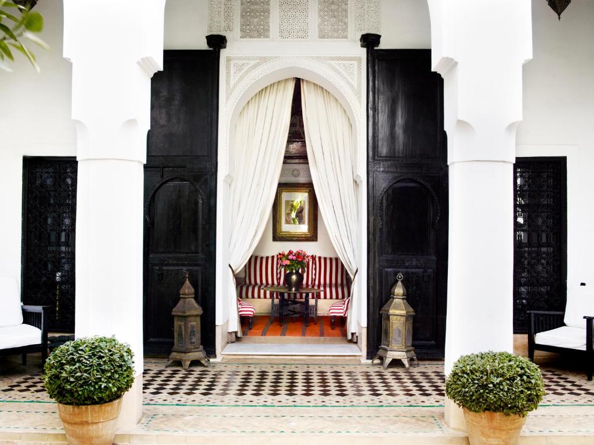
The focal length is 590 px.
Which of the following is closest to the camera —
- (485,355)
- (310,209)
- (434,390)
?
(485,355)

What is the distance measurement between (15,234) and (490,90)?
5.83 metres

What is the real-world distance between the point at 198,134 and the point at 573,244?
4.74 m

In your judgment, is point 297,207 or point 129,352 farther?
point 297,207

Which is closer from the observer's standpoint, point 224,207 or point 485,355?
point 485,355

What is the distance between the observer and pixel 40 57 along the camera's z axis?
740 centimetres

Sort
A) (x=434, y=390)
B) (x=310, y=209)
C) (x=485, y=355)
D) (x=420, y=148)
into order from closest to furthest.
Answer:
(x=485, y=355) < (x=434, y=390) < (x=420, y=148) < (x=310, y=209)

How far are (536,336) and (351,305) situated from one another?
7.30 feet

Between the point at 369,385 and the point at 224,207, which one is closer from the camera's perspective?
the point at 369,385

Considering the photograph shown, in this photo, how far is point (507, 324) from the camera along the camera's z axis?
471cm

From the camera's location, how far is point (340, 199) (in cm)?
763

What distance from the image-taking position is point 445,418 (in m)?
4.90

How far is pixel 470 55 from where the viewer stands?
4691 mm

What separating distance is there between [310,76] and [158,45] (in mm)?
2800

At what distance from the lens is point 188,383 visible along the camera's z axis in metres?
6.09

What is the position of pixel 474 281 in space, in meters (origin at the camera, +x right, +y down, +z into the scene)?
(1.41, 0.47, 4.70)

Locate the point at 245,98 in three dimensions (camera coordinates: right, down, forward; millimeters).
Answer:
(-647, -1543, 7383)

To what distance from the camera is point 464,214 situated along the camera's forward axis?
473 centimetres

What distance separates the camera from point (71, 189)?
7438mm

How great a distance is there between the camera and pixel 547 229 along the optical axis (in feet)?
23.8

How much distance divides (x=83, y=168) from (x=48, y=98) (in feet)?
10.4

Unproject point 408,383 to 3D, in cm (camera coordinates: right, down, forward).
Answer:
(115, 167, 614)

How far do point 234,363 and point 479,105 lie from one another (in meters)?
4.13
